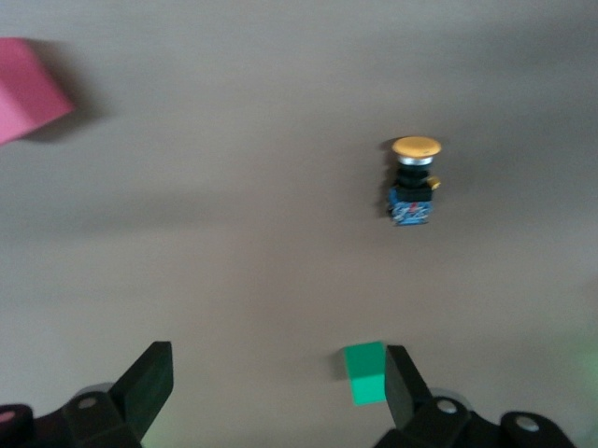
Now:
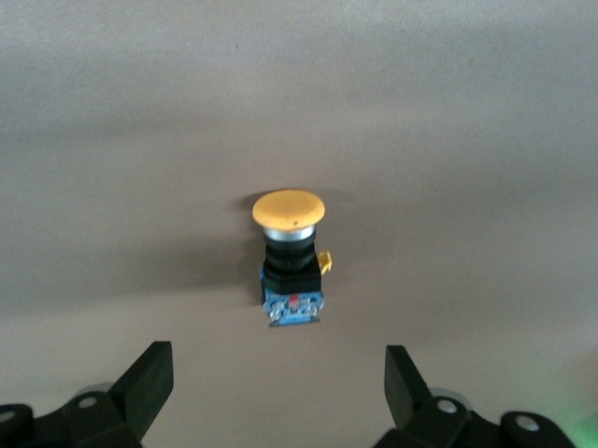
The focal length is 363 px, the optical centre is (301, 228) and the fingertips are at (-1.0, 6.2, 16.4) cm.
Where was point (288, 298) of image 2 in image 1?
[410, 205]
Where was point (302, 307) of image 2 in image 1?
[418, 212]
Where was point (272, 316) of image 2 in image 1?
[397, 218]
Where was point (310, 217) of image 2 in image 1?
[433, 150]
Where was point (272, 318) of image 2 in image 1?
[397, 220]
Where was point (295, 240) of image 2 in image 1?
[420, 164]
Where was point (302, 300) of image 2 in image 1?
[419, 207]
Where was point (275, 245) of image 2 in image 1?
[406, 167]
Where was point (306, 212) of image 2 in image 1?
[430, 147]
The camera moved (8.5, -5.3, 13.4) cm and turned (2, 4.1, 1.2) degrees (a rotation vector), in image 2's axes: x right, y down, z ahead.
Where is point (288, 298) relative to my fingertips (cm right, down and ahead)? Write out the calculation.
Match in image 1: (410, 205)
Lens distortion: small
Without the rotation = (410, 205) rotated by (-2, -4.1, -1.2) degrees = (382, 216)
Shift in x = 382 − 288 = 94 px
Pixels from centre = 382 − 301 = 81 px
Depth = (focal length × move right − pixels from centre × move ahead) / shift = (363 × 8.5 − 81 × 13.4) / 94 = (3085.5 − 1085.4) / 94 = 2000.1 / 94 = 21.3 cm
Right of the camera = (x − centre x) × depth / focal length = (288 − 301) × 21.3 / 363 = -0.8 cm
Down from the camera = (y − centre y) × depth / focal length = (298 − 228) × 21.3 / 363 = 4.1 cm
From the fingertips = (right, down, depth) − fingertips = (-0.8, 4.1, 21.3) − (-1.0, 6.2, 16.4) = (0.2, -2.1, 4.9) cm
Between the fingers? no
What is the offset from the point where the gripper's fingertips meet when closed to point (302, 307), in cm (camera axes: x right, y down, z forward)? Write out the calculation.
Match in image 1: (418, 212)
Lens distortion: small
Without the rotation = (418, 212) rotated by (-2, -4.1, -1.2) degrees = (390, 223)
Shift in x = 390 − 302 = 88 px
Pixels from centre = 390 − 301 = 89 px
Depth = (focal length × move right − pixels from centre × move ahead) / shift = (363 × 8.5 − 89 × 13.4) / 88 = (3085.5 − 1192.6) / 88 = 1892.9 / 88 = 21.5 cm
Right of the camera = (x − centre x) × depth / focal length = (302 − 301) × 21.5 / 363 = 0.1 cm
Down from the camera = (y − centre y) × depth / focal length = (307 − 228) × 21.5 / 363 = 4.7 cm
From the fingertips = (right, down, depth) − fingertips = (0.1, 4.7, 21.5) − (-1.0, 6.2, 16.4) = (1.1, -1.5, 5.1) cm
Between the fingers? no
